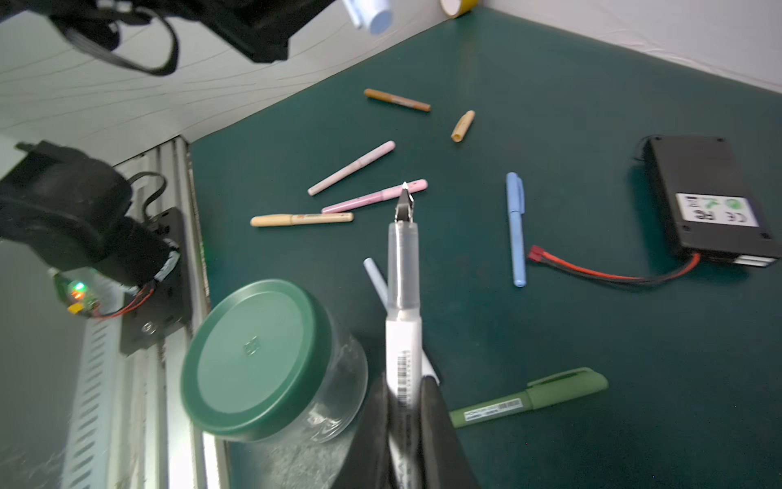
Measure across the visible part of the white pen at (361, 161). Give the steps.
True size: about 14.0 cm
Opposite edges: (308, 194), (394, 142)
Size in pixels = sqrt((394 - 308)^2 + (194 - 142)^2) = 100 px
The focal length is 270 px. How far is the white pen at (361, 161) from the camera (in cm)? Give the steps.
Depth = focal length * true size / size in pixels = 270 * 14.0 / 100 = 37.8 cm
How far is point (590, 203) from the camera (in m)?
0.304
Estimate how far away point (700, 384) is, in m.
0.201
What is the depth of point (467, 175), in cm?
35.8
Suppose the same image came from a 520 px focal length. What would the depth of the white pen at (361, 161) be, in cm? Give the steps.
Depth = focal length * true size / size in pixels = 520 * 14.0 / 100 = 72.8 cm
